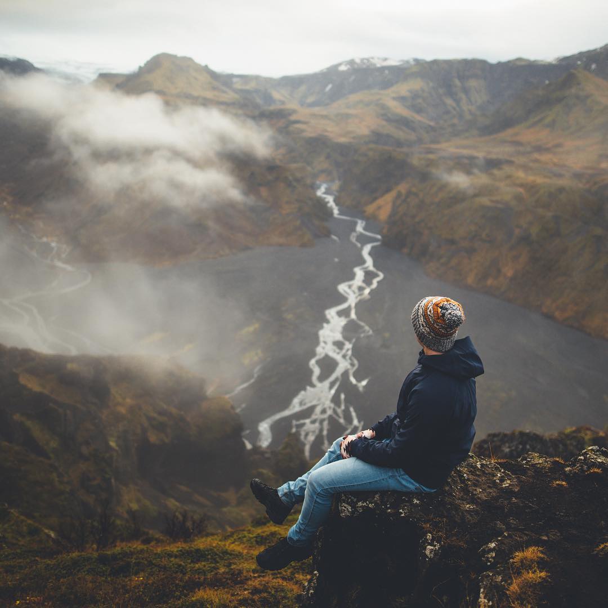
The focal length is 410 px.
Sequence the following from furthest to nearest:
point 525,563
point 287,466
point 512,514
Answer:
point 287,466 → point 512,514 → point 525,563

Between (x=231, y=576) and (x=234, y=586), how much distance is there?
22.2 inches

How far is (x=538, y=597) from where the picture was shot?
416cm

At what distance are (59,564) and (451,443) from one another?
873cm

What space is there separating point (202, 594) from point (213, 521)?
85.5ft

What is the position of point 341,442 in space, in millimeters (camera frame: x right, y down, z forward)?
(551, 2041, 5969)

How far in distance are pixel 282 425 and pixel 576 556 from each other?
2216 inches

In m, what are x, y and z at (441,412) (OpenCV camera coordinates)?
(1.60, 1.27, 4.73)

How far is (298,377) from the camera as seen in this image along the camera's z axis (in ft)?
233

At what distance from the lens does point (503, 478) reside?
629cm

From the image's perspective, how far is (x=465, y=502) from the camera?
18.8 feet

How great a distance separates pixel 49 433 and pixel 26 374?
8.88 m

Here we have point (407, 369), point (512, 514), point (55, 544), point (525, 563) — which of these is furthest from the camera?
point (407, 369)

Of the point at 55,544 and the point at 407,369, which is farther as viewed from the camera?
the point at 407,369

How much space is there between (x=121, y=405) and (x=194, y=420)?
940 cm

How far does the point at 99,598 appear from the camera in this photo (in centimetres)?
705

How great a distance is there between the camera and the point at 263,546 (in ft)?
36.0

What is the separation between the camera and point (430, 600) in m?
4.92

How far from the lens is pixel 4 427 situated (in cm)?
3020

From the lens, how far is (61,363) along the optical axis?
132 ft

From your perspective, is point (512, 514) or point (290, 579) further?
point (290, 579)

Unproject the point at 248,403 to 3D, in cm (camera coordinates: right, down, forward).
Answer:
(-860, 1550, 6294)

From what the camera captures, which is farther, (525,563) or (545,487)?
(545,487)
